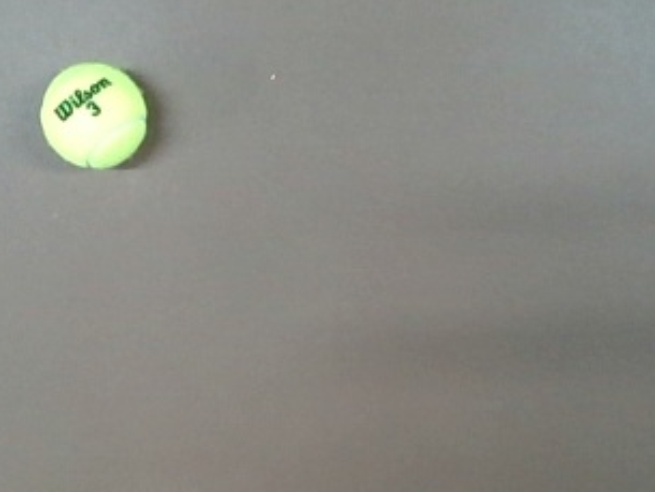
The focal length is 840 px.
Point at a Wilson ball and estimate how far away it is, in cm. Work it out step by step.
Location: (93, 114)
Opposite edges: (41, 116), (147, 116)
Apparent span = 147 - 41 = 106 px
Real span ~ 6.6 cm
Distance from the camera = focal length * real span / apparent span = 840 * 6.6 / 106 = 52.3 cm
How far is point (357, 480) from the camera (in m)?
0.642
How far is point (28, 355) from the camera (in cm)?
62.2
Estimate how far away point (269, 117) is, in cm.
58.2
